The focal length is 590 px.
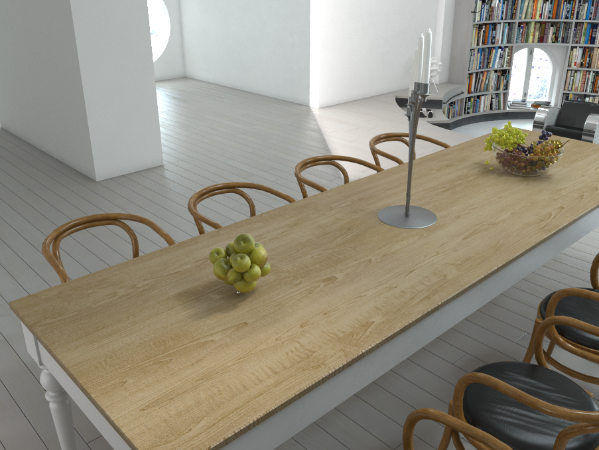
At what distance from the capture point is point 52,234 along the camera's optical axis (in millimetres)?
2699

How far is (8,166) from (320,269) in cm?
475

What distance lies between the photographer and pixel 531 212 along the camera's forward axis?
2698 mm

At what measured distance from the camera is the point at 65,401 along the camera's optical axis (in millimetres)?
2182

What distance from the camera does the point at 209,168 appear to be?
5750mm

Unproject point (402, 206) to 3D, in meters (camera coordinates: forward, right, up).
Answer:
(2.74, 0.48, 0.09)

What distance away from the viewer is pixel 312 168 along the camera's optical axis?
5.73m

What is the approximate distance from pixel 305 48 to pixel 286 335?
662 cm

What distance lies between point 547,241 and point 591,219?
473 mm

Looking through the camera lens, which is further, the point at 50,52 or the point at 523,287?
the point at 50,52

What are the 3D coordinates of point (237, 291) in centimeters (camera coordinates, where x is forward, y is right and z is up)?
(206, -22, -23)

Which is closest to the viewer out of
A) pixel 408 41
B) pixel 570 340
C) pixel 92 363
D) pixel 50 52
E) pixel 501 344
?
pixel 92 363

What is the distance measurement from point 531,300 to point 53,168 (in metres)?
4.54

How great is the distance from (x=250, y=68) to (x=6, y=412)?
7004 mm

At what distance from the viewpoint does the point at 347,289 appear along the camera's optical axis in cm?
209

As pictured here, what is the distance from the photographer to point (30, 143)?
6546 millimetres

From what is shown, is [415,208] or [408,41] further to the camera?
[408,41]

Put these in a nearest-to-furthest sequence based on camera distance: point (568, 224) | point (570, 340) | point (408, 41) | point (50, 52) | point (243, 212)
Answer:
1. point (570, 340)
2. point (568, 224)
3. point (243, 212)
4. point (50, 52)
5. point (408, 41)

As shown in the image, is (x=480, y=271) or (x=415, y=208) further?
(x=415, y=208)

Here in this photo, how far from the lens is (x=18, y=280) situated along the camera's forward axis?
3.77m

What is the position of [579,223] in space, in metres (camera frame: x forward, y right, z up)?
(2.80, 1.33, 0.01)

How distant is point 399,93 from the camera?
885cm

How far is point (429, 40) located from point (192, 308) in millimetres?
1186
